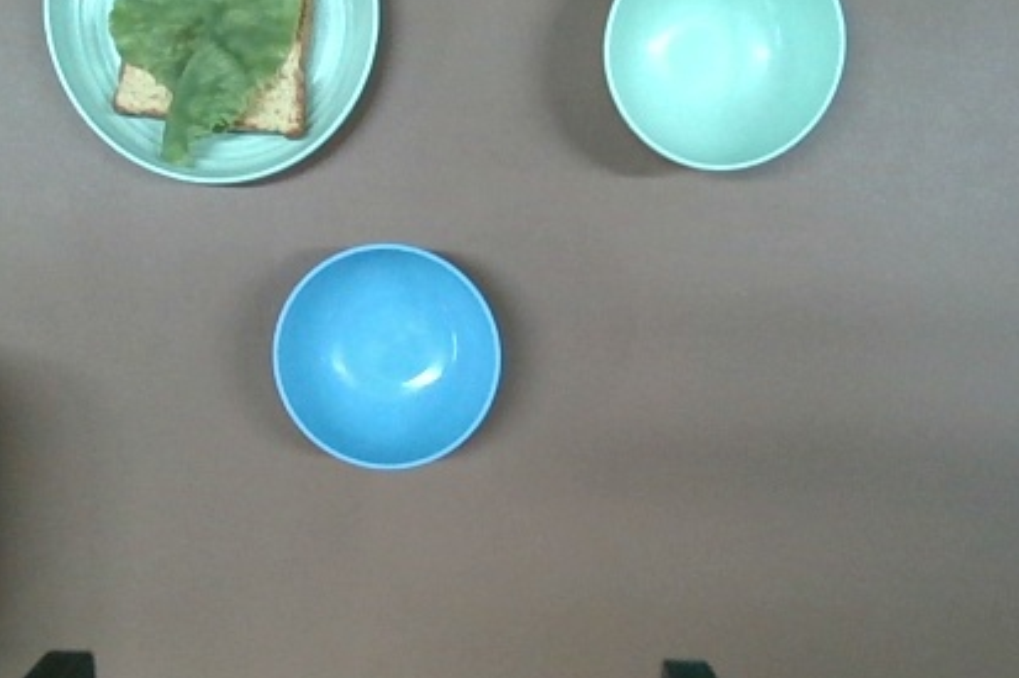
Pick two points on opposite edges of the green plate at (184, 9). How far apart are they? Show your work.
Actual span ≈ 19.9 cm
Edges: (45, 9), (378, 9)
Apparent span = 378 - 45 = 333 px
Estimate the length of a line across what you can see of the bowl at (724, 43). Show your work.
Actual span ≈ 13.4 cm
Edges: (605, 45), (845, 45)
Apparent span = 845 - 605 = 240 px
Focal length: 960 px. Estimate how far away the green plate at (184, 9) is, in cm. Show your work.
Depth = focal length × actual span / apparent span = 960 × 19.9 / 333 = 57.4 cm
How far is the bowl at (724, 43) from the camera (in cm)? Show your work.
Depth = focal length × actual span / apparent span = 960 × 13.4 / 240 = 53.6 cm
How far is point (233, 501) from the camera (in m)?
0.641
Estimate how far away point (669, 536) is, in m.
0.638
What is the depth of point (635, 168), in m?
0.600
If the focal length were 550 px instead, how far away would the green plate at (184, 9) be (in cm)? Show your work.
Depth = focal length × actual span / apparent span = 550 × 19.9 / 333 = 32.9 cm
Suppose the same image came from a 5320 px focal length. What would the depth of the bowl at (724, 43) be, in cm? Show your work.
Depth = focal length × actual span / apparent span = 5320 × 13.4 / 240 = 297.0 cm
